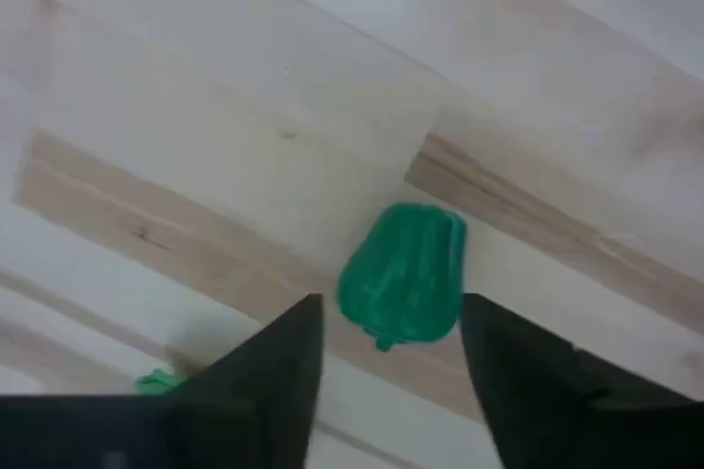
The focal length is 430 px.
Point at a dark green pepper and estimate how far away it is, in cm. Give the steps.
Pixel: (403, 275)
Endpoints: (397, 344), (404, 203)
Size in pixels = √((404 − 397)² + (344 − 203)²) = 141 px
Physical size ≈ 5.1 cm
Distance from the camera = focal length × physical size ÷ size in pixels = 430 × 5.1 ÷ 141 = 15.6 cm
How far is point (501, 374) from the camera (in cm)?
8.3
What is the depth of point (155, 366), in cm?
20.9
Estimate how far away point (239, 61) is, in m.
0.167
